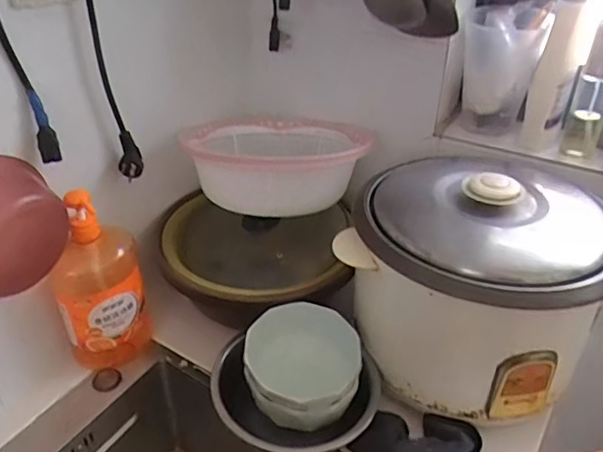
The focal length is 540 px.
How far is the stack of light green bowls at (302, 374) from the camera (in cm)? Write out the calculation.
Endpoints: (302, 301), (302, 430)
Real size ≈ 16.1 cm
Apparent size = 430 - 301 = 129 px
Depth = focal length · real size / apparent size = 540 · 16.1 / 129 = 67.4 cm
